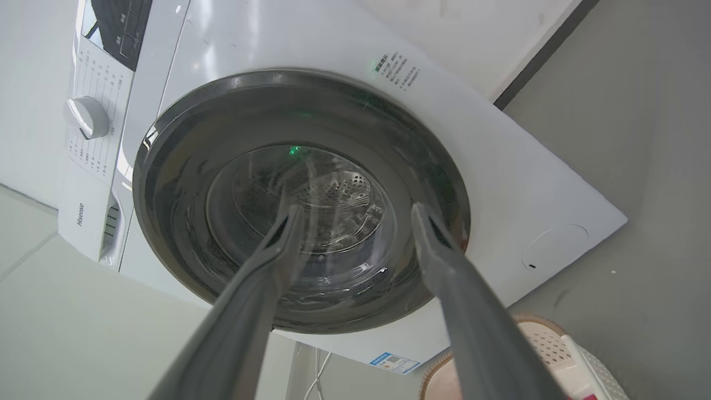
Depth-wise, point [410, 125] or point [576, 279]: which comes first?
point [410, 125]
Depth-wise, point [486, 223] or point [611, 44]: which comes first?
point [486, 223]
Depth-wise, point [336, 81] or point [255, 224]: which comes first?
point [336, 81]
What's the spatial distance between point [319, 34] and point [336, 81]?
about 5.7 centimeters
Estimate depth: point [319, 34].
about 30.7 centimeters
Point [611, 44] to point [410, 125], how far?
about 73.1 centimeters
